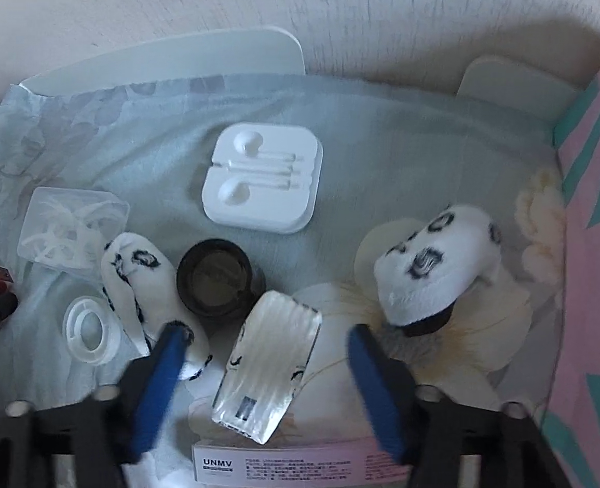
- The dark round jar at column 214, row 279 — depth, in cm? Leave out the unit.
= 12.7
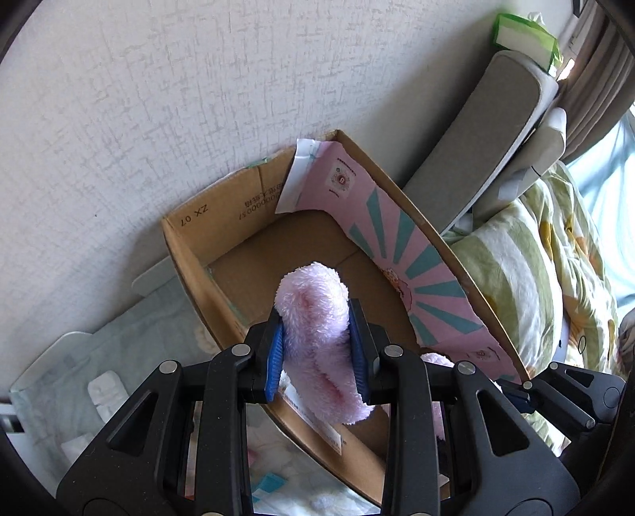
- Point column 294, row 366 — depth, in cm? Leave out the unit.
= 10.8
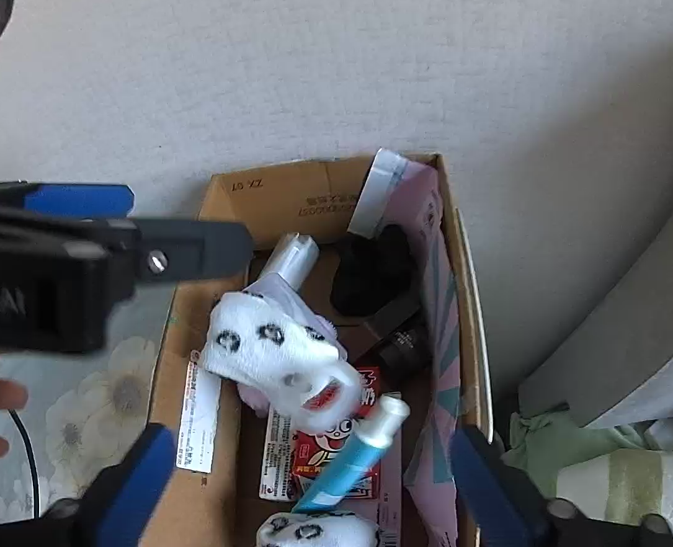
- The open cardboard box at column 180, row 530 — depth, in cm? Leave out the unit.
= 16.7
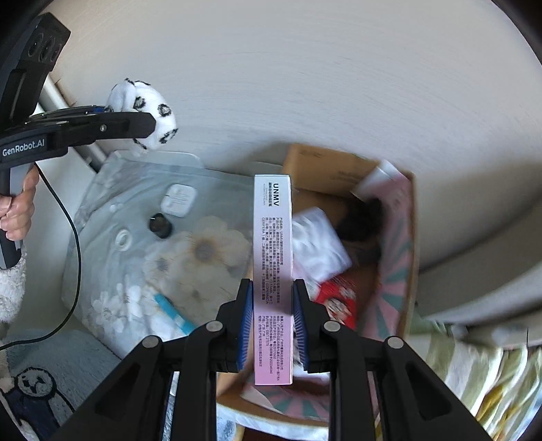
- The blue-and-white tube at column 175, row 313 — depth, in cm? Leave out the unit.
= 27.5
